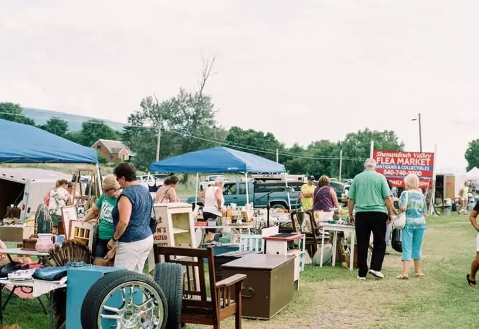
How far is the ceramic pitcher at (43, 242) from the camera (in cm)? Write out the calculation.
Endpoints: (44, 233), (44, 252)
Real span ~ 17.3 cm
Apparent span = 252 - 233 = 19 px
Focal length ~ 600 px
Depth = focal length * real span / apparent span = 600 * 17.3 / 19 = 546.3 cm
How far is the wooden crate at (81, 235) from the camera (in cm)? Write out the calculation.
Endpoints: (90, 222), (90, 251)
Real span ~ 29.1 cm
Apparent span = 251 - 222 = 29 px
Depth = focal length * real span / apparent span = 600 * 29.1 / 29 = 602.1 cm
